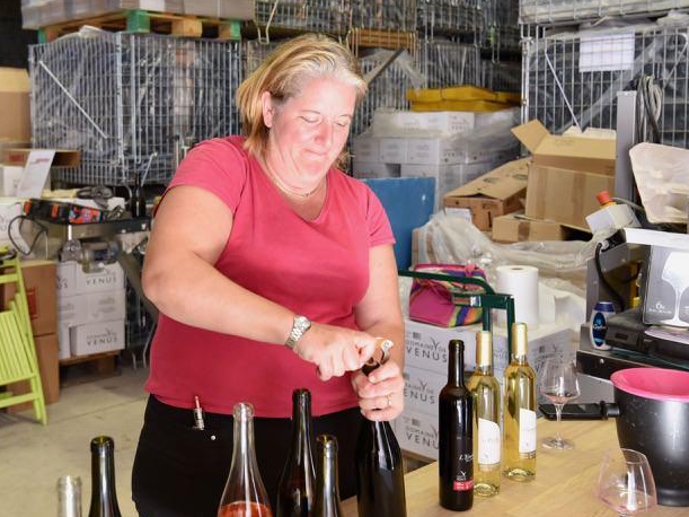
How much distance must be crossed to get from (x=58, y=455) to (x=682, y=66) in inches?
147

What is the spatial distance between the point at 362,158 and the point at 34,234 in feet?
8.05

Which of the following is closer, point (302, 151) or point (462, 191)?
point (302, 151)

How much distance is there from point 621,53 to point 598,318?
2.81m

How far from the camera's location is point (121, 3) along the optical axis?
449 cm

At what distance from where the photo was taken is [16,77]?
636 centimetres

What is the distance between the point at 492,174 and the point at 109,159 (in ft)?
7.84

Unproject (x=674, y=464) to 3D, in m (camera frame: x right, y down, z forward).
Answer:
(0.58, 0.36, 1.64)

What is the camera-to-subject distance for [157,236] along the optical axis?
5.35 ft

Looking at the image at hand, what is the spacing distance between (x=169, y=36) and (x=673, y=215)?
3.12 meters

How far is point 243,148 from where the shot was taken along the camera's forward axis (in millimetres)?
1790

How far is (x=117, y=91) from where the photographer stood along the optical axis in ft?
15.8

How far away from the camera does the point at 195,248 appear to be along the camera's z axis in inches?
63.9

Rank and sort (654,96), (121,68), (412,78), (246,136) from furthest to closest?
(412,78), (121,68), (654,96), (246,136)

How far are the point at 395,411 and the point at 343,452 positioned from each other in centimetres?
46

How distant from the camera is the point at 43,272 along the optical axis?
4.57 meters

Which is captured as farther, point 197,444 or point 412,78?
point 412,78

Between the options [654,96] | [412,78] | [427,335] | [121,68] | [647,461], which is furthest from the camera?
[412,78]

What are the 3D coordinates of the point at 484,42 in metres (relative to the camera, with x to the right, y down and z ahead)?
(1.15, -1.80, 7.20)

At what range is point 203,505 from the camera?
177 cm

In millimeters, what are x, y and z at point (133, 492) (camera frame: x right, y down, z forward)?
(-454, 499, 1866)

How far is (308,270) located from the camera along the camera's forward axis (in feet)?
5.86
